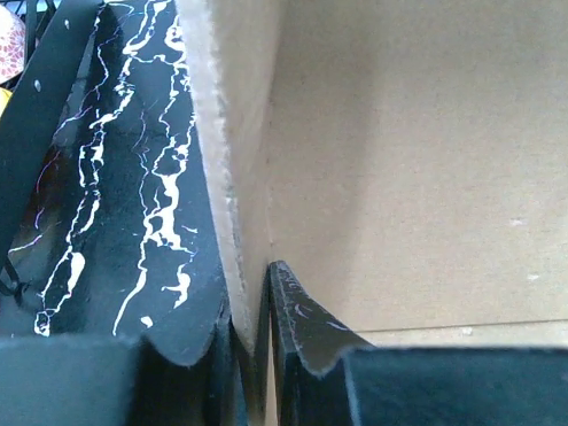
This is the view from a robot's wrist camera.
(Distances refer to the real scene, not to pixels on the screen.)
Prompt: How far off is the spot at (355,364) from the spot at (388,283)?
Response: 15.7 cm

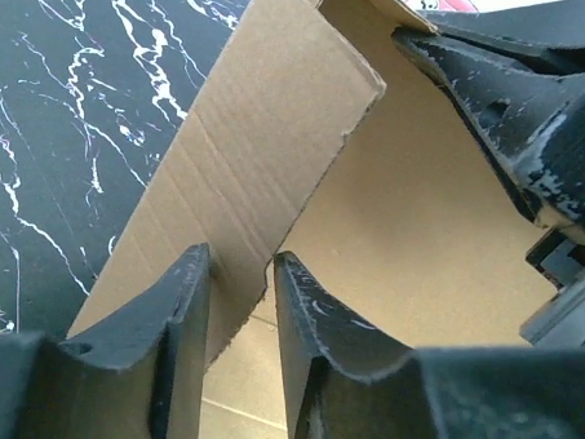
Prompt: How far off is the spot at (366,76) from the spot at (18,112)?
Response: 25.4 cm

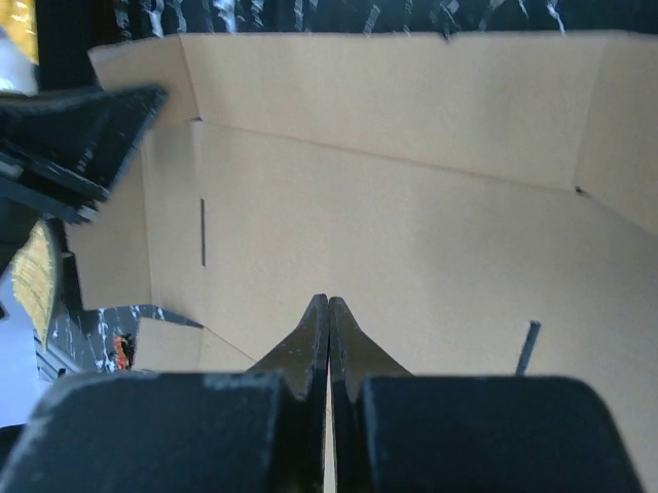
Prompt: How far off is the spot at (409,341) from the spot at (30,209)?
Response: 24.4 cm

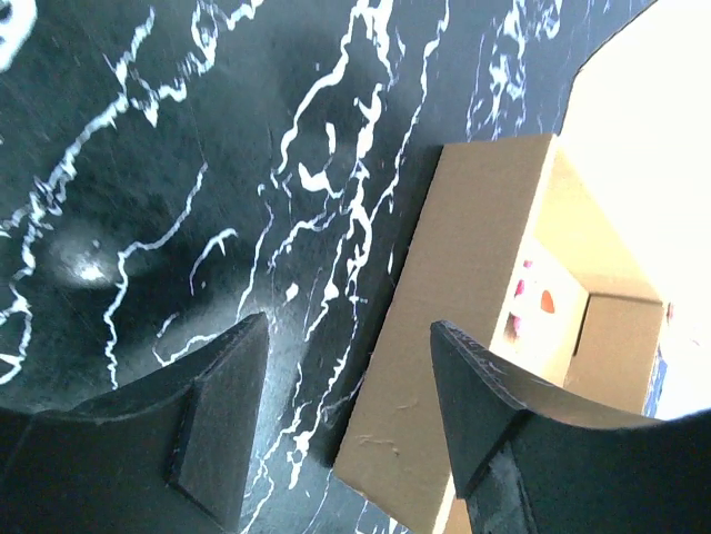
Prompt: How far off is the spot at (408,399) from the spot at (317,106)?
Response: 13.2 cm

